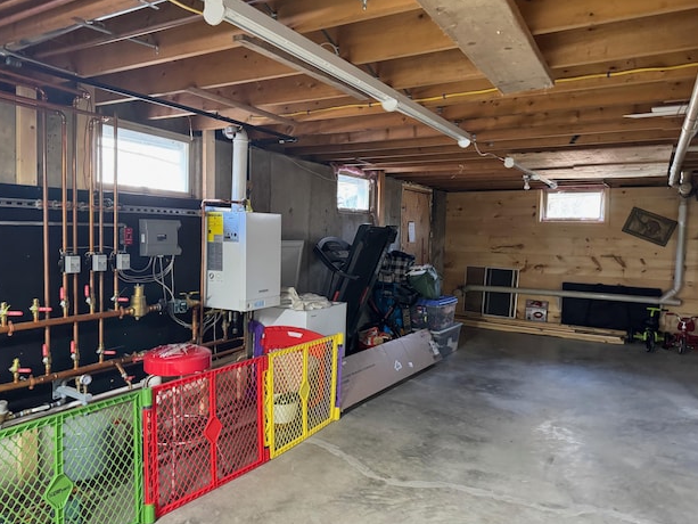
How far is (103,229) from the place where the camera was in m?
3.13

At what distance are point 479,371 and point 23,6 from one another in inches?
195

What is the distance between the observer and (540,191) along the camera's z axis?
7.91 meters

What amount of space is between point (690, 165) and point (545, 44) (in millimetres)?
4046

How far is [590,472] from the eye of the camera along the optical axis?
3.18 m

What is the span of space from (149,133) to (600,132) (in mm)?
3385

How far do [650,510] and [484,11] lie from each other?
2.77 m

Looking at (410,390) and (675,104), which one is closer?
(675,104)

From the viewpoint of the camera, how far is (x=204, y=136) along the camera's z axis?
3958 mm

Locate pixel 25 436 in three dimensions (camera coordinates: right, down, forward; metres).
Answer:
(-1.80, 0.98, 2.73)

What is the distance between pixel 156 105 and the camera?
3.46 m

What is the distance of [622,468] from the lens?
10.6 feet

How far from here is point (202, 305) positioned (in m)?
3.80

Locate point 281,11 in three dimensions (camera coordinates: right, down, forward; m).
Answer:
(-0.28, -1.03, 2.02)

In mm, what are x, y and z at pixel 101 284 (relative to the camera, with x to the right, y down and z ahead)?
(-1576, 142, 3117)

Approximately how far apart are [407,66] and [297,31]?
2.76 ft

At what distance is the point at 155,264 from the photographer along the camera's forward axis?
3512mm

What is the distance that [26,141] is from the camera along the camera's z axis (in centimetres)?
279

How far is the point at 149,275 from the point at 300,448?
1.62 metres

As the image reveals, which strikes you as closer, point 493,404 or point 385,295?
point 493,404

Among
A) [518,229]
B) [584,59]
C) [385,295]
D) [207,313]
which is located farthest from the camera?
[518,229]

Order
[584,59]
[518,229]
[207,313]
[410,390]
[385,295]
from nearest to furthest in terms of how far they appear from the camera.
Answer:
1. [584,59]
2. [207,313]
3. [410,390]
4. [385,295]
5. [518,229]
